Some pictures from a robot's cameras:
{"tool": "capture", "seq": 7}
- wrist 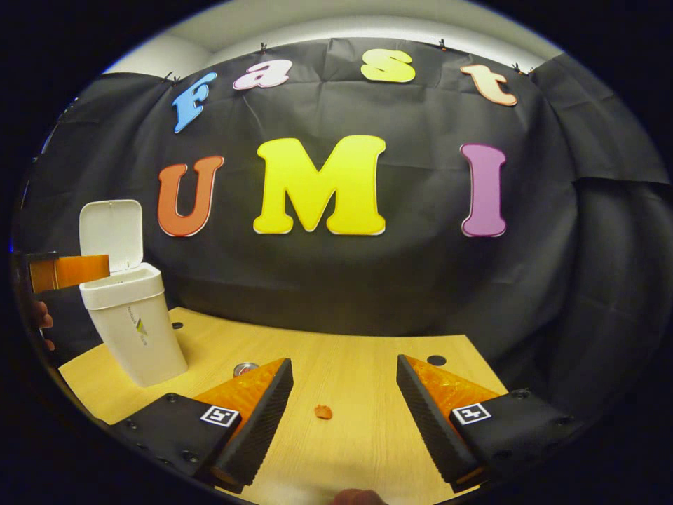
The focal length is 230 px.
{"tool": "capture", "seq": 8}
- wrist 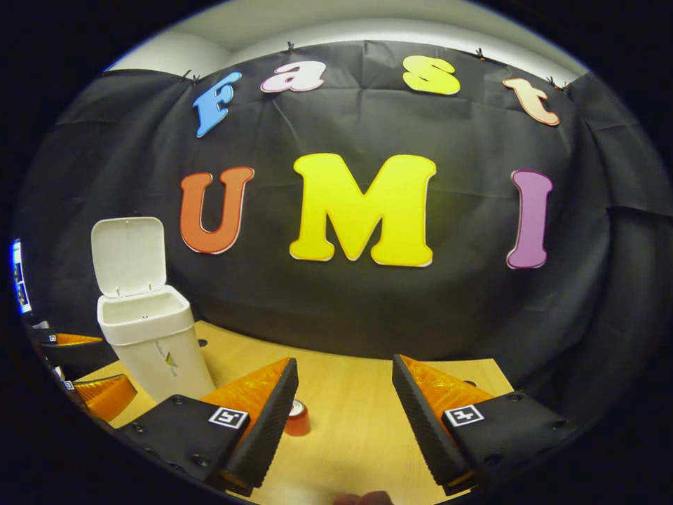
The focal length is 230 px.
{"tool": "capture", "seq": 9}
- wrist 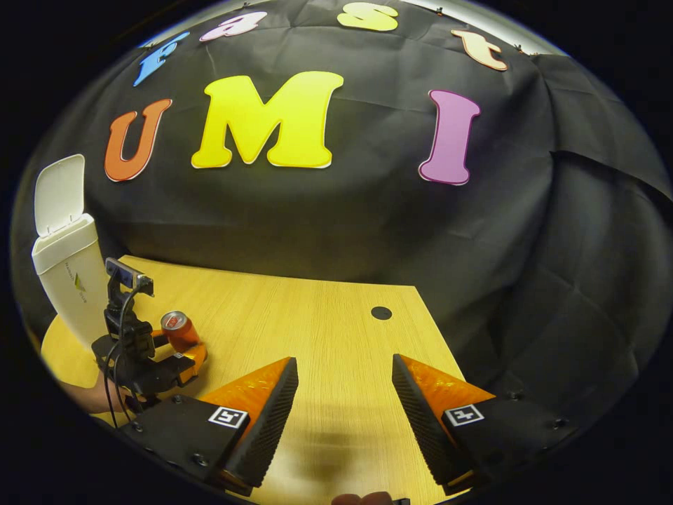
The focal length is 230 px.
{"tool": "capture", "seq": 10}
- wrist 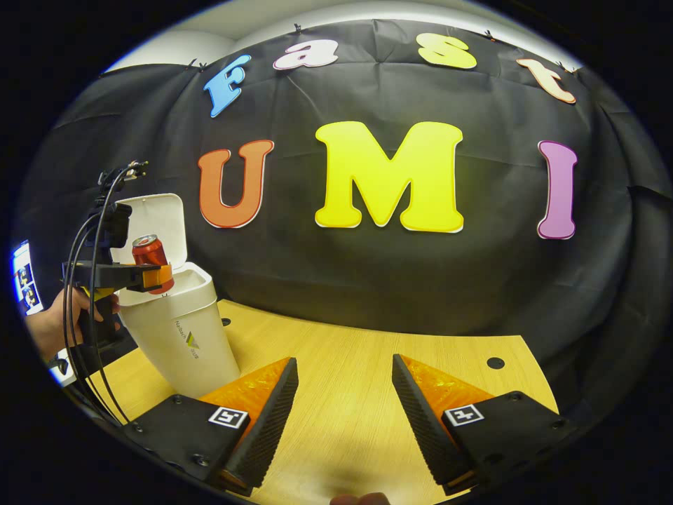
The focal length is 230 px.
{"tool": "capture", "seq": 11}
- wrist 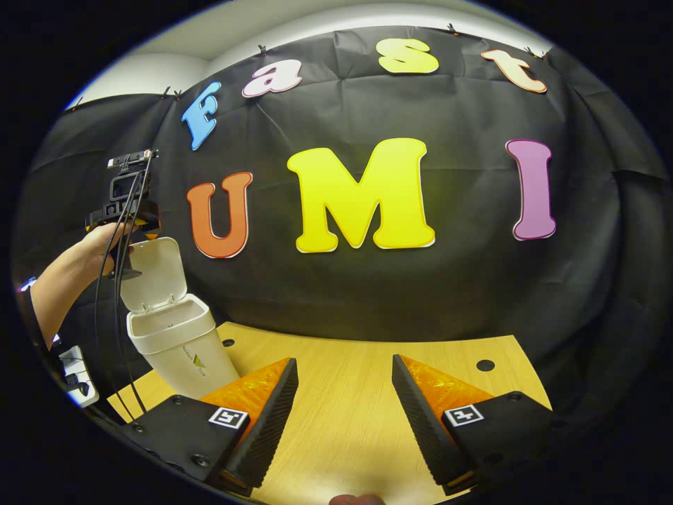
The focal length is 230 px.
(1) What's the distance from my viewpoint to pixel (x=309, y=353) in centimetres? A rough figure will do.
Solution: 62
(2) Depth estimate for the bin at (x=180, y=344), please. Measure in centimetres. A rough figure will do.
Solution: 32
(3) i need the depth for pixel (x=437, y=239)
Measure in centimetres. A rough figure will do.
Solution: 49
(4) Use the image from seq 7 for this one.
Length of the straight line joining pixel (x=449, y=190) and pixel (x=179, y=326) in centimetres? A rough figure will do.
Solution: 95
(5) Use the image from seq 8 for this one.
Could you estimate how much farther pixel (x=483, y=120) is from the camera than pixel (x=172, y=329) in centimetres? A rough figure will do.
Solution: 16
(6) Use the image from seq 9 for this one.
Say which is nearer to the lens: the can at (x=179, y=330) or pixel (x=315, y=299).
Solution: can at (x=179, y=330)
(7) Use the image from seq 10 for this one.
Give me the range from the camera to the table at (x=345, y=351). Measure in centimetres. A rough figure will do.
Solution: 54
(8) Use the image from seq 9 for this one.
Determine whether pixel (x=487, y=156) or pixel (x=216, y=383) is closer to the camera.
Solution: pixel (x=216, y=383)
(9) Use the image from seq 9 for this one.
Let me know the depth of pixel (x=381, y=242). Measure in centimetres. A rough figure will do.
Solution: 59
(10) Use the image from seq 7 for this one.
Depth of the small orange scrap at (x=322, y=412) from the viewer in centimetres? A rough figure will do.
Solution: 33
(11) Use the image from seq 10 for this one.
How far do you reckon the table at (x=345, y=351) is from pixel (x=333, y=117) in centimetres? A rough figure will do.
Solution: 70
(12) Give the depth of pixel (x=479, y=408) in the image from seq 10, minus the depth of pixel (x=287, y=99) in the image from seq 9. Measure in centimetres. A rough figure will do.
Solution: -34
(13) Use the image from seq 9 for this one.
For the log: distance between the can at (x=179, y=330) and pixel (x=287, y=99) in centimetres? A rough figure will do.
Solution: 57
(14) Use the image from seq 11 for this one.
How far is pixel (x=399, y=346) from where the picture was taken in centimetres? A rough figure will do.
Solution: 62
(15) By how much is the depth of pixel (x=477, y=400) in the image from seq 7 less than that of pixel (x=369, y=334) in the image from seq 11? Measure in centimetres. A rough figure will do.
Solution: 57
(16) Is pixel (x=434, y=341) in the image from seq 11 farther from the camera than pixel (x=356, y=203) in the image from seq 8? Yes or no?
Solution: Yes
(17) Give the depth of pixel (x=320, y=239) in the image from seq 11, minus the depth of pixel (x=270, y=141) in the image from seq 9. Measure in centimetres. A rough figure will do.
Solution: 13
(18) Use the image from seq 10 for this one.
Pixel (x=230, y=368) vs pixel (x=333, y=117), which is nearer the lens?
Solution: pixel (x=230, y=368)
